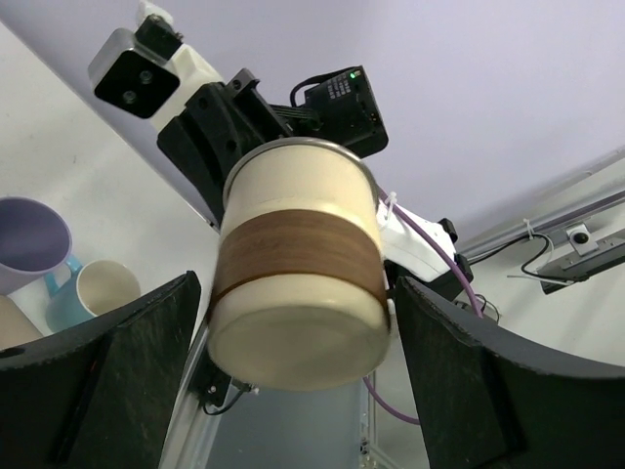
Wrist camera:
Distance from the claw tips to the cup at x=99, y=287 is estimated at 437 millimeters.
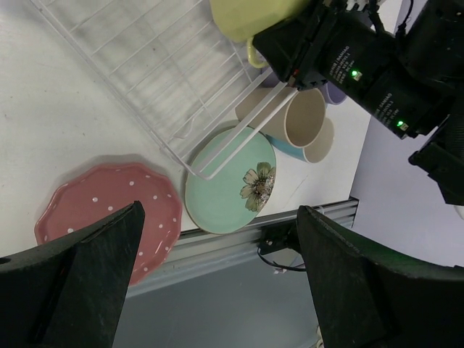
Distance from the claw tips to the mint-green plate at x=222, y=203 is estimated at 369 millimeters.
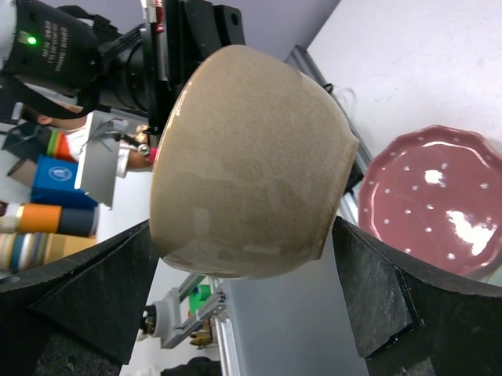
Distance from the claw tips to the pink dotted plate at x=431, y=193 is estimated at 331 millimeters.
